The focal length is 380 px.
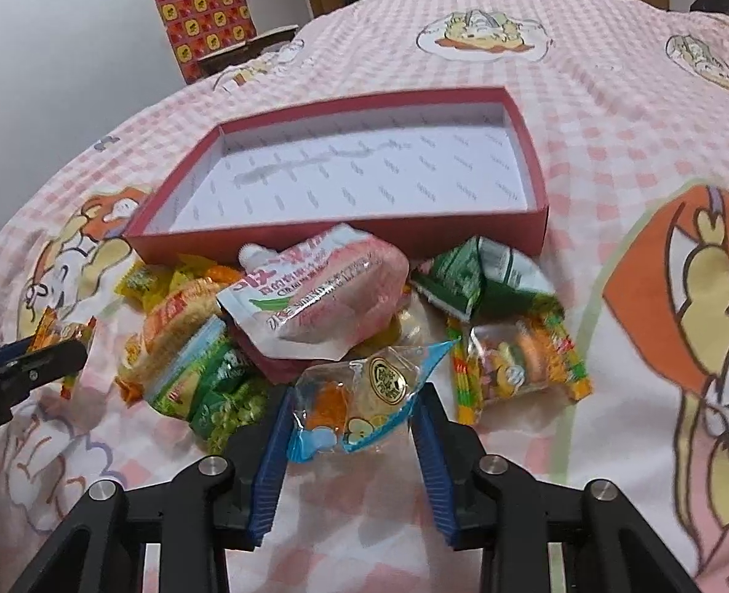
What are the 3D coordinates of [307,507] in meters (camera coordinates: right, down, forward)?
(-0.022, 0.082, 0.130)

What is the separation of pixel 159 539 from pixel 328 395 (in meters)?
0.070

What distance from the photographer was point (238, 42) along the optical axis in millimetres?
2114

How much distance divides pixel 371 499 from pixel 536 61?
0.646 metres

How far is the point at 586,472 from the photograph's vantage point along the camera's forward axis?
11.8 centimetres

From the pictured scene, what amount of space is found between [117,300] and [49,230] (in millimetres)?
265

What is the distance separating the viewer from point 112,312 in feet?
0.806

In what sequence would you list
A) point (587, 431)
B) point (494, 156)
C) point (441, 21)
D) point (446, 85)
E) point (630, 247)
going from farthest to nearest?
point (441, 21) > point (446, 85) > point (494, 156) > point (630, 247) > point (587, 431)

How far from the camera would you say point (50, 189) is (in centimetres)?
43.0

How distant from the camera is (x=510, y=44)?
56.5 centimetres

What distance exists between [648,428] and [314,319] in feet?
0.477

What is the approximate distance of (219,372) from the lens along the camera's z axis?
0.158 m

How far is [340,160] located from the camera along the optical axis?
0.292 metres

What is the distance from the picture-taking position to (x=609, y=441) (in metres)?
0.122

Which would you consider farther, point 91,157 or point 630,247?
point 91,157

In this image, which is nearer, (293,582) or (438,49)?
(293,582)

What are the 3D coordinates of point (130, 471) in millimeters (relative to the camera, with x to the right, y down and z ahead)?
(-118, 89, 150)

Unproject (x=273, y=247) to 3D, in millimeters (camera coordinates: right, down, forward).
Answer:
(-54, -29, 219)

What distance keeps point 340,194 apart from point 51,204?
1.558 ft

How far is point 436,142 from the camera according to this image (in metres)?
0.281

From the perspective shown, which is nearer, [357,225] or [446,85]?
[357,225]

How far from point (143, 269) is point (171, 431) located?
0.139m

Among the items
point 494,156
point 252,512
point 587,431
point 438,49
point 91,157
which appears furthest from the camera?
point 438,49
